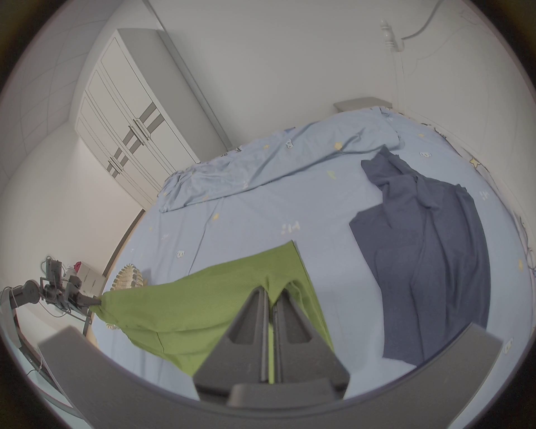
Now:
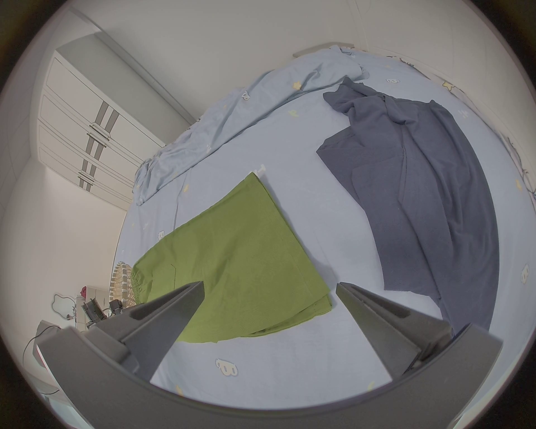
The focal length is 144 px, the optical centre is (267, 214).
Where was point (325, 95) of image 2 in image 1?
[363, 162]
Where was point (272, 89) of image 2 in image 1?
[315, 145]
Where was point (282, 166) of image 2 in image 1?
[316, 228]
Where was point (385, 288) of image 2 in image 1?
[383, 356]
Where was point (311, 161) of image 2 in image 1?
[342, 232]
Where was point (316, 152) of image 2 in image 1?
[349, 224]
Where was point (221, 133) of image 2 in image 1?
[260, 175]
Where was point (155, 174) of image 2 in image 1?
[186, 190]
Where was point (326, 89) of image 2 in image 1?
[364, 156]
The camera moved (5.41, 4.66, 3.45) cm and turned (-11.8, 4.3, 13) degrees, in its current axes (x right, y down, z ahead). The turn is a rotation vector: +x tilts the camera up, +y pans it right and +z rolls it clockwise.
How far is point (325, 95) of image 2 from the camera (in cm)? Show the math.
Match in image 1: (363, 162)
Lens distortion: too large to triangulate
Depth by eye ≈ 33.3 cm
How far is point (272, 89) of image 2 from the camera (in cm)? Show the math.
Match in image 1: (315, 145)
Lens distortion: too large to triangulate
Depth by eye ≈ 41.0 cm
